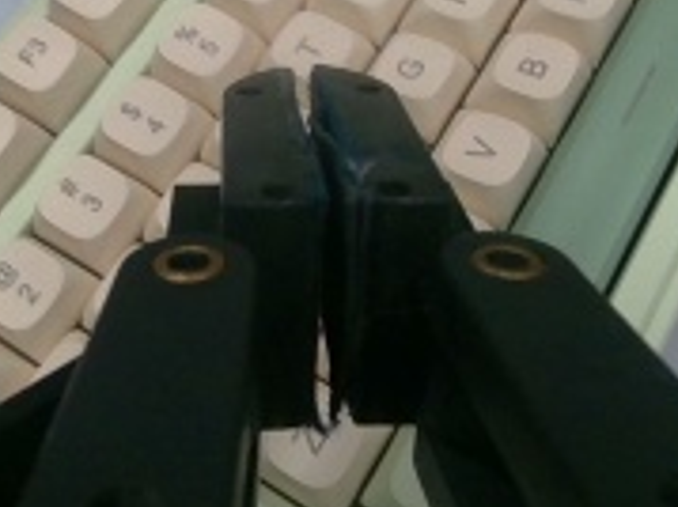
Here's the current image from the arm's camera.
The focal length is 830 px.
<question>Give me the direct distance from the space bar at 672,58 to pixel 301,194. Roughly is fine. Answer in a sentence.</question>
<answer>The space bar at 672,58 and pixel 301,194 sit about 0.09 meters from each other.</answer>
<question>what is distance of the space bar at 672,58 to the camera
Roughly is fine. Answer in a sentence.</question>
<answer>Measured from the camera, the space bar at 672,58 is 0.15 meters away.</answer>
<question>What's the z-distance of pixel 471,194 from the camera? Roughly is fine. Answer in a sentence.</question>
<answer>The distance from the camera to pixel 471,194 comes out to 0.14 meters.</answer>
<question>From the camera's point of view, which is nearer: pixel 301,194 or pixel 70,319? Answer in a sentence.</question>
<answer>Comparing how far pixel 301,194 and pixel 70,319 are from the camera, the nearer is pixel 301,194.</answer>
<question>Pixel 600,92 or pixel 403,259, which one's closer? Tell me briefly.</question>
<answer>Depth-wise, of pixel 403,259 and pixel 600,92, the nearer is pixel 403,259.</answer>
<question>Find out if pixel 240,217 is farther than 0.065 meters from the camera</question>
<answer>Yes.</answer>
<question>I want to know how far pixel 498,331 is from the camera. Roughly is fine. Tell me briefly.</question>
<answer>The camera sees pixel 498,331 at a depth of 0.07 meters.</answer>
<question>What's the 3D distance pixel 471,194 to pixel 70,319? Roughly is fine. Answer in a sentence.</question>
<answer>Taking depth into account, pixel 471,194 and pixel 70,319 are 0.07 meters apart.</answer>
